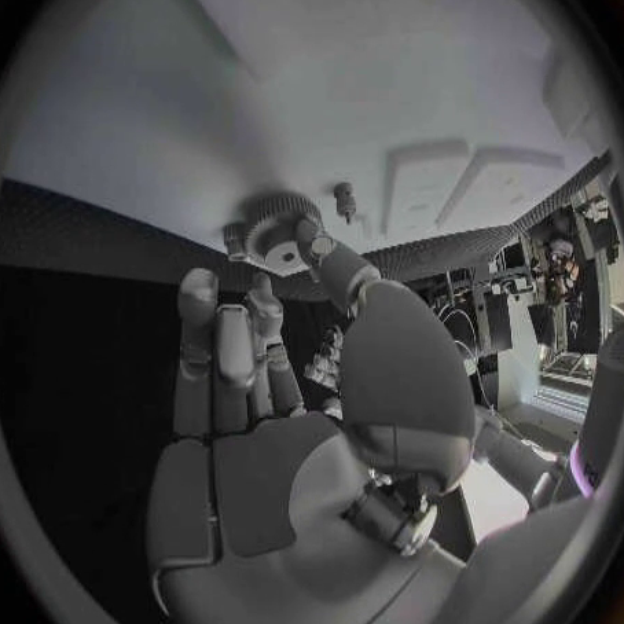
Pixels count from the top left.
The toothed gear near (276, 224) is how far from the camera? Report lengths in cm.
12.3 centimeters
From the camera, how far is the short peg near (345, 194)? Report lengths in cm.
11.2 centimeters
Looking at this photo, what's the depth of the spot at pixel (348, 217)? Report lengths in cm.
11.5 centimeters
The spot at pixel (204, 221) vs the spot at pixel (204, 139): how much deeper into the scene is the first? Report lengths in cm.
5.7 centimeters
